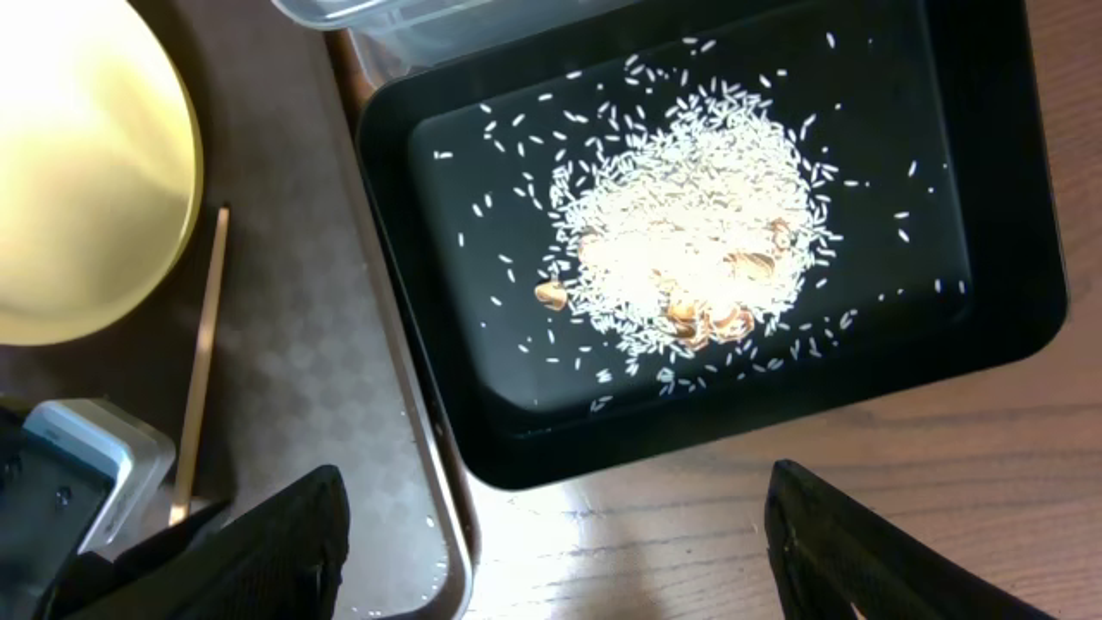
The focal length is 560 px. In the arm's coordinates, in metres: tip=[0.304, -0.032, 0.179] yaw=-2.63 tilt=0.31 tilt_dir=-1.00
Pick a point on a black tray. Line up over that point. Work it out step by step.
Black tray: at (932, 86)
Spot straight below the gripper: (555, 330)
Offset right in the image ≈ 0.176 m
Offset up in the image ≈ 0.117 m
Image right, in the arm's axes = (cos(yaw), sin(yaw)) = (cos(-2.63), sin(-2.63)) = (-0.872, -0.490)
Image up, in the arm's axes = (-sin(yaw), cos(yaw)) = (0.490, -0.872)
Move = offset right × image right + offset up × image up = 0.176 × (-0.872, -0.490) + 0.117 × (0.490, -0.872) = (-0.096, -0.188) m
New position = tip + move = (0.304, -0.032) + (-0.096, -0.188) = (0.208, -0.220) m
Distance to move = √((-0.096)² + (-0.188)²) = 0.211 m
Already lined up (within 0.02 m)? 0.211 ≥ 0.02, so no
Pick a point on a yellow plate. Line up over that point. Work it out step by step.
Yellow plate: at (100, 152)
Spot straight below the gripper: (555, 330)
Offset right in the image ≈ -0.223 m
Offset up in the image ≈ 0.087 m
Image right, in the arm's axes = (cos(yaw), sin(yaw)) = (cos(-2.63), sin(-2.63)) = (-0.872, -0.490)
Image up, in the arm's axes = (-sin(yaw), cos(yaw)) = (0.490, -0.872)
Move = offset right × image right + offset up × image up = -0.223 × (-0.872, -0.490) + 0.087 × (0.490, -0.872) = (0.237, 0.033) m
New position = tip + move = (0.304, -0.032) + (0.237, 0.033) = (0.541, 0.001) m
Distance to move = √(0.237² + 0.033²) = 0.239 m
Already lined up (within 0.02 m)? 0.239 ≥ 0.02, so no
